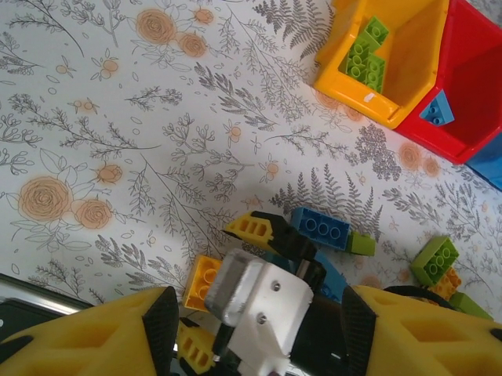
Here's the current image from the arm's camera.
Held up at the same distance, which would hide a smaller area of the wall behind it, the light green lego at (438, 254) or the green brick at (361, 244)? the green brick
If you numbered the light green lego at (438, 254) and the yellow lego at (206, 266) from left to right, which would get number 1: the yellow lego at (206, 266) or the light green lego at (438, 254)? the yellow lego
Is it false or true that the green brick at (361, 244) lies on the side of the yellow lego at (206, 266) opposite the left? true
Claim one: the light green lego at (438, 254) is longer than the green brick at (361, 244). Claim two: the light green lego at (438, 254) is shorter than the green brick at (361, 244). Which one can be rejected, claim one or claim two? claim two
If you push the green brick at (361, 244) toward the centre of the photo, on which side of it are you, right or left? right
